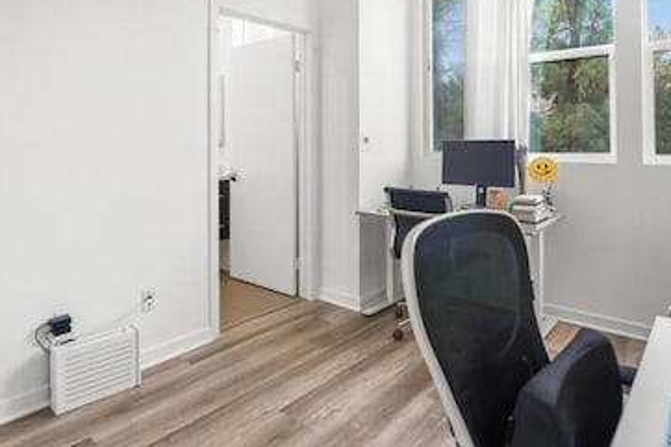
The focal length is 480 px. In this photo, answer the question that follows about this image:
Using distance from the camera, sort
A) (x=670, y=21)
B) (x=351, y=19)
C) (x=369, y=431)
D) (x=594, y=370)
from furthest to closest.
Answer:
(x=351, y=19) > (x=670, y=21) > (x=369, y=431) > (x=594, y=370)

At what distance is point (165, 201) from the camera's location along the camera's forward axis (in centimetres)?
294

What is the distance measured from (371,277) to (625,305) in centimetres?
178

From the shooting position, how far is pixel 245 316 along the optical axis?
367 cm

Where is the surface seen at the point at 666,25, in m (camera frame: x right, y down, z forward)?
(2.16, -1.30, 2.90)

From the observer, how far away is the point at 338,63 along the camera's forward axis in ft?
12.0

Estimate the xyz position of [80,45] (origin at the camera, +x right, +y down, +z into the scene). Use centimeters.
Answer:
(-133, -94, 244)

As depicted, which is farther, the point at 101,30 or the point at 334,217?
the point at 334,217

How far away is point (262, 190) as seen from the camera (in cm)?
413

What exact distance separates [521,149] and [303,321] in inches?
78.3

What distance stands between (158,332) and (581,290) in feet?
9.26

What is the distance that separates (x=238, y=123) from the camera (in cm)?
427

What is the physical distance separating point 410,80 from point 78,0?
2.58 meters

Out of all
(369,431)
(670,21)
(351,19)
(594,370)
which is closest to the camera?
(594,370)

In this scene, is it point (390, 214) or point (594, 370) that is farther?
point (390, 214)

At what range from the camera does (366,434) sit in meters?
2.28

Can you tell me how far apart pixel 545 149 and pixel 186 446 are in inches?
116

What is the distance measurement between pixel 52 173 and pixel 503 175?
8.89 ft

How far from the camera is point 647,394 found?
3.53 feet

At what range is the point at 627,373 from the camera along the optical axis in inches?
51.8

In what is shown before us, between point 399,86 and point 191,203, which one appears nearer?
point 191,203

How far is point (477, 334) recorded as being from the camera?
43.8 inches

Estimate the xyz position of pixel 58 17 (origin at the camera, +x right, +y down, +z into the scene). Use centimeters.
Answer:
(-140, -105, 234)
